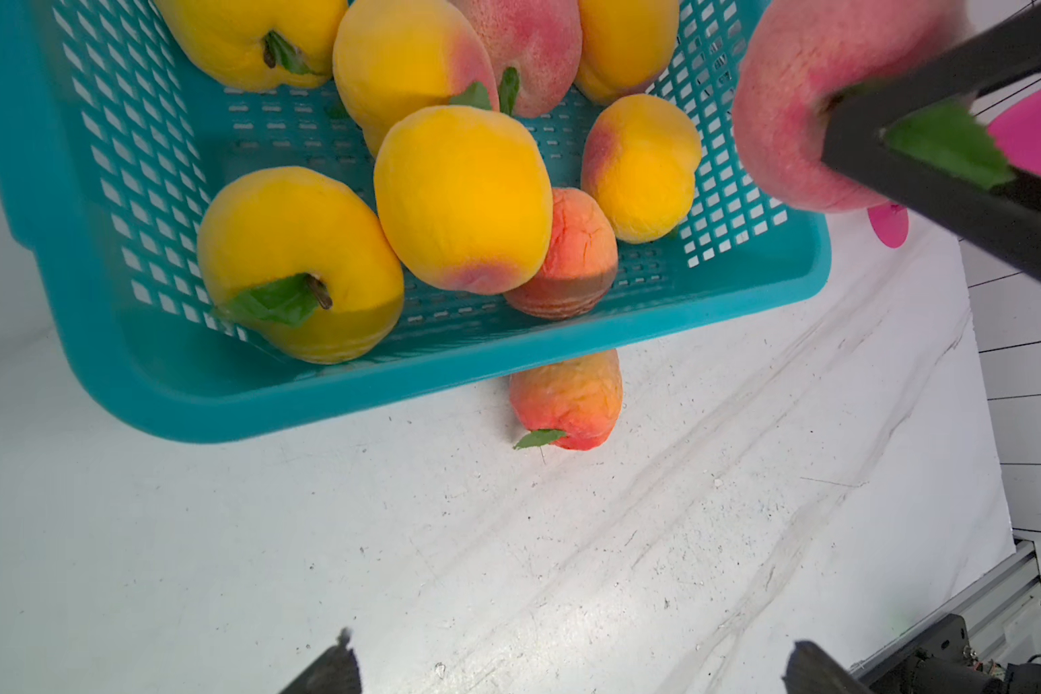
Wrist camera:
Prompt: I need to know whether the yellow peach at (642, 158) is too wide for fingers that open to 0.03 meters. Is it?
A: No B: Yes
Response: B

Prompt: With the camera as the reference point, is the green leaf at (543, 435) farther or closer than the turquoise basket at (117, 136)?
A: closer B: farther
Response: B

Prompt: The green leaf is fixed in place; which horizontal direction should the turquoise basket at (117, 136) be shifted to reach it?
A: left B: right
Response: B

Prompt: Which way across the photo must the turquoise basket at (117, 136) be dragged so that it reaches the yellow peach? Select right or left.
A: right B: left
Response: A

